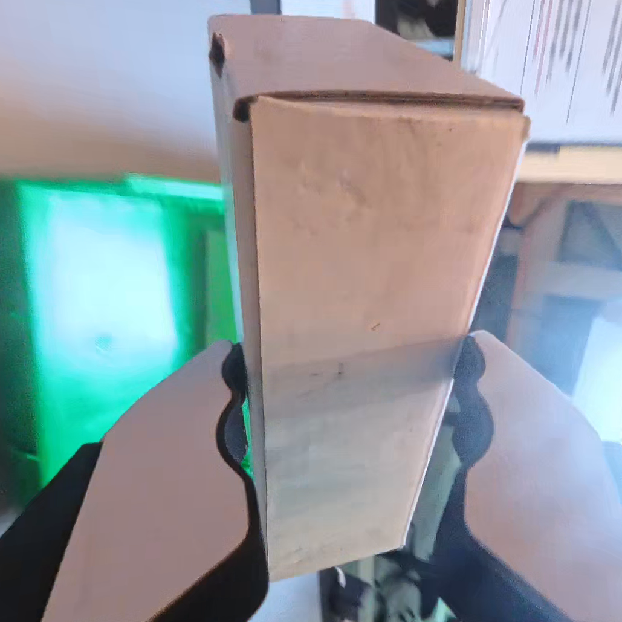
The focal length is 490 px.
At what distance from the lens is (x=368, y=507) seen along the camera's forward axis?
147 mm

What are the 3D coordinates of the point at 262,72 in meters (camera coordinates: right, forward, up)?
(-0.007, 0.092, 0.040)

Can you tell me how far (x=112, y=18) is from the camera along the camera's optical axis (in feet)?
1.058

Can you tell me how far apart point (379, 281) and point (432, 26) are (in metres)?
2.305

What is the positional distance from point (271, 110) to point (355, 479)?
0.100 m

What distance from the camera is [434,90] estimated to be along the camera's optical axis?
0.088 metres

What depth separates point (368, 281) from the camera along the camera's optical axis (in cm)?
10.2

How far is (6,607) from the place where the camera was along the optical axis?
0.205 ft

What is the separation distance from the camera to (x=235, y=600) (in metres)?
0.068

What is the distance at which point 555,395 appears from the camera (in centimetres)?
9.7

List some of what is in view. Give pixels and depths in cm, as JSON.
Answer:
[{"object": "closed white mailer box", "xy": [371, 246], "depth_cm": 9.8}]

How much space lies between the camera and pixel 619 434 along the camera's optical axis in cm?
56.5

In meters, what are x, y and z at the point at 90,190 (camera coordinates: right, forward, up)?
(-0.104, 0.256, 0.055)
